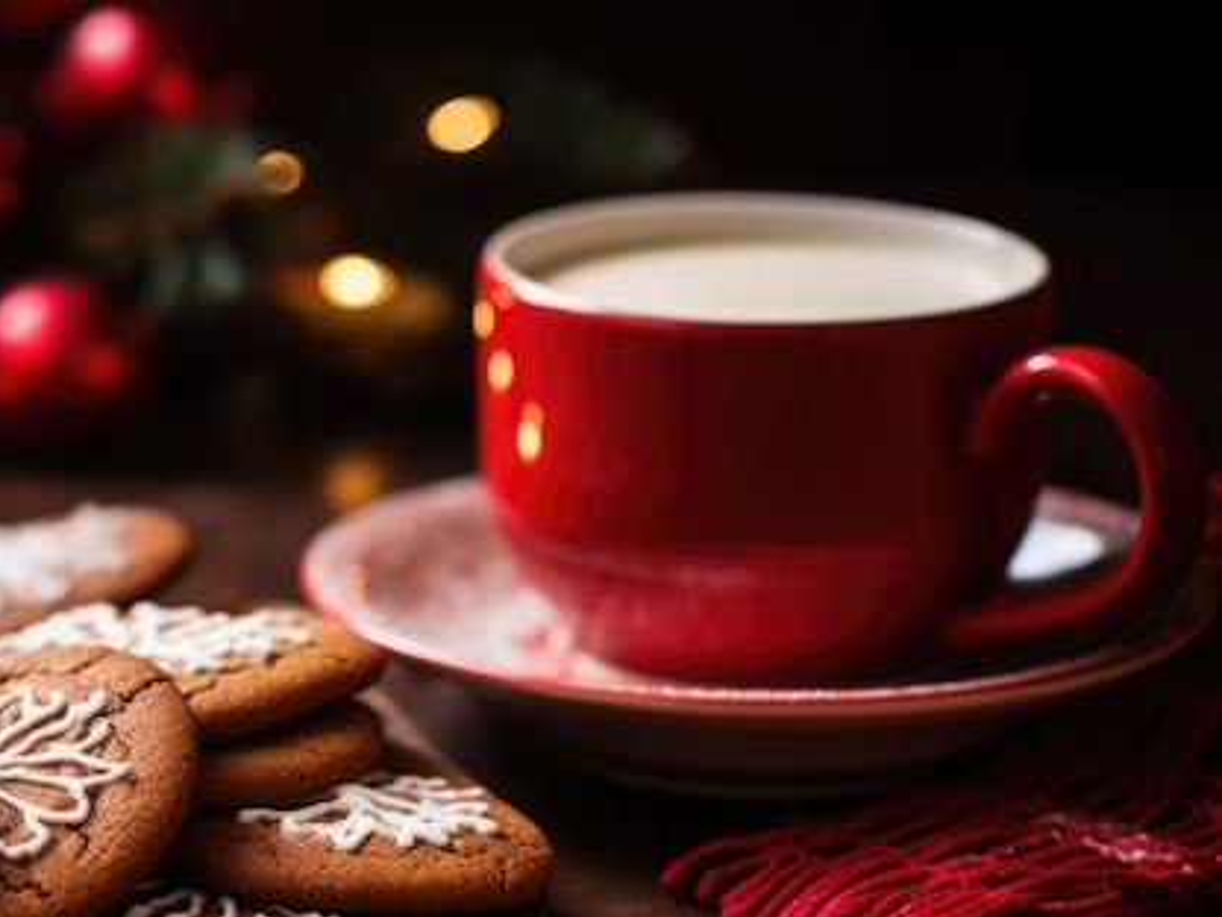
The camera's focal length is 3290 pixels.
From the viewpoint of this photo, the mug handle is 53 cm away.
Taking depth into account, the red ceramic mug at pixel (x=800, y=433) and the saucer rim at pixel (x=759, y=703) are 5 cm apart.
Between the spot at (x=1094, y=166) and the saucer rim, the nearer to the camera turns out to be the saucer rim.
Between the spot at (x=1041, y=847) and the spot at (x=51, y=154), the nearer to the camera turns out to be the spot at (x=1041, y=847).
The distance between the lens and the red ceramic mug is 53 cm.
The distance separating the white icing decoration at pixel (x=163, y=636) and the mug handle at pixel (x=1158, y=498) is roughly 16 cm.
